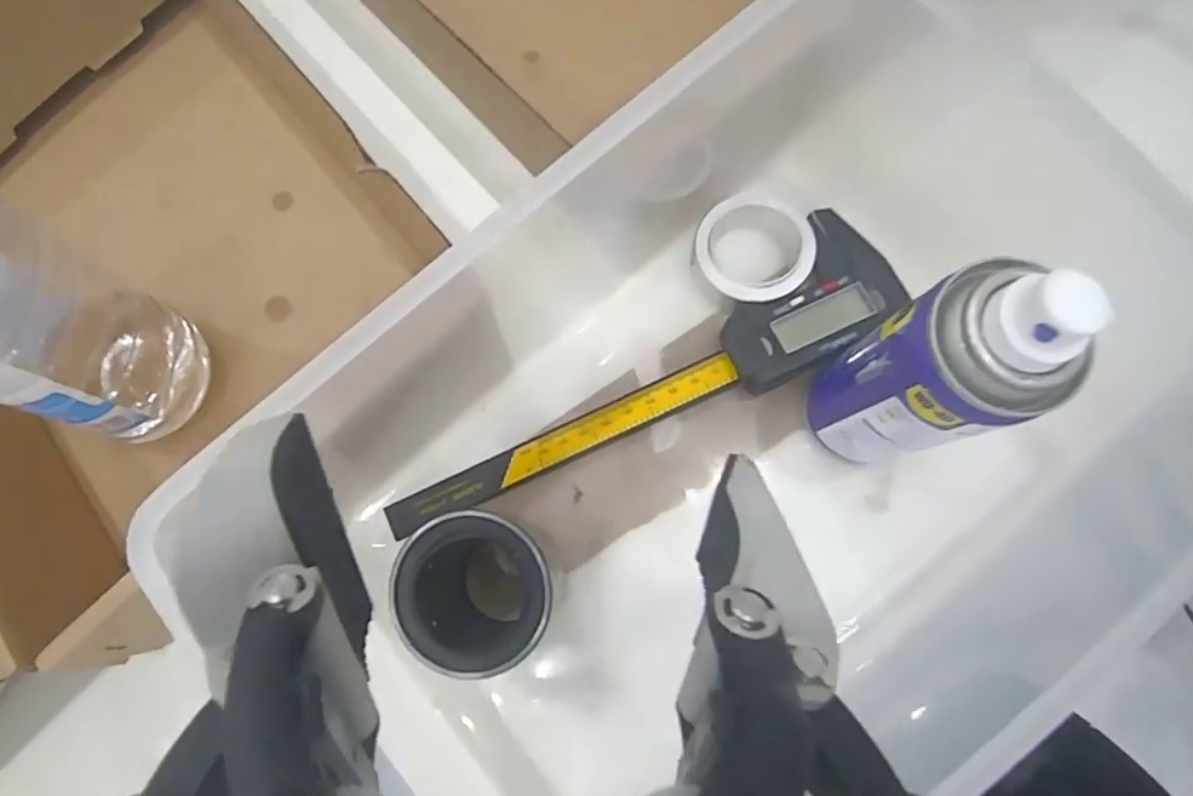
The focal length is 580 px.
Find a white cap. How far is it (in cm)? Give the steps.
Position in the image: (1040, 321)
Opposite edges: (1021, 276), (1070, 359)
Apparent size = √((1070 − 1021)² + (359 − 276)²) = 96 px
Real size ≈ 2.2 cm
Distance from the camera = focal length × real size / apparent size = 580 × 2.2 / 96 = 13.3 cm
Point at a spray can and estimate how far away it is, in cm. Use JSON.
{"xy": [992, 348], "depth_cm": 13.5}
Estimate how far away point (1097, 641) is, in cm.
13.6
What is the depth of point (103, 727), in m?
0.26
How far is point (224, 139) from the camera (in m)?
0.30
